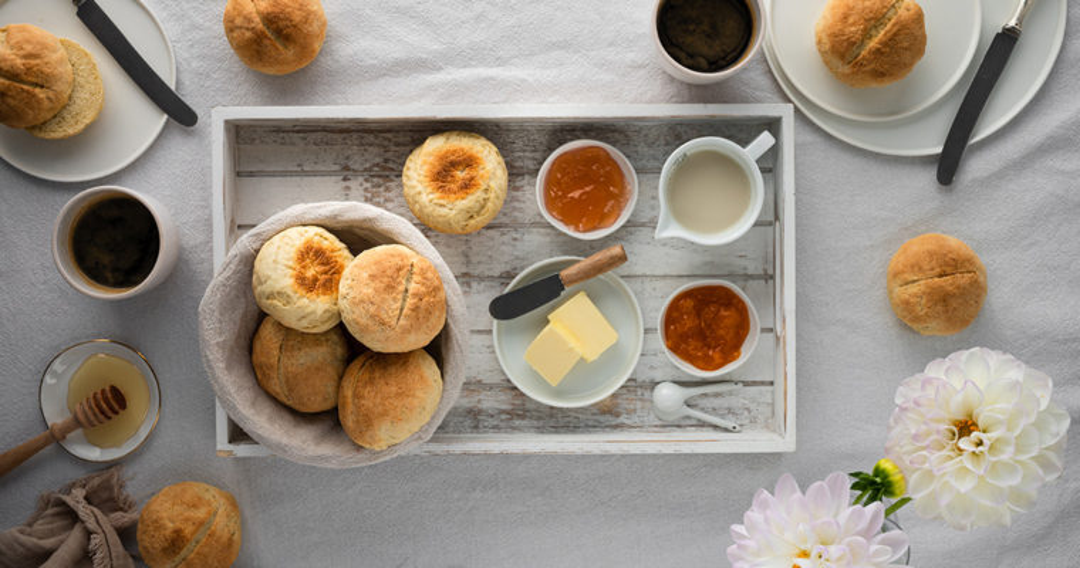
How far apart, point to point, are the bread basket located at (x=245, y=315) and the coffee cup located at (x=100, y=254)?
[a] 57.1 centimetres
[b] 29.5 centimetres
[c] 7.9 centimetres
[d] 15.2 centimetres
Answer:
d
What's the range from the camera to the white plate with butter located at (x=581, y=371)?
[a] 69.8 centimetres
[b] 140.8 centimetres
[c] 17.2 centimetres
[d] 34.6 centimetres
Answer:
a
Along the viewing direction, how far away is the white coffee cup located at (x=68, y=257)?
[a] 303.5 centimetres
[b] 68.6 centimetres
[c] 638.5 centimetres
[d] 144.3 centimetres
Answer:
b
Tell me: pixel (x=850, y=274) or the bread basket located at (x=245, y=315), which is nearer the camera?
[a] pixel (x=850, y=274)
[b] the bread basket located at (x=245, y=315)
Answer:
b
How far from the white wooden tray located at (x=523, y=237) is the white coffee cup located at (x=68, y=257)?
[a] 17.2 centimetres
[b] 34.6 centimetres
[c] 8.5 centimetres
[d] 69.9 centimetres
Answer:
b
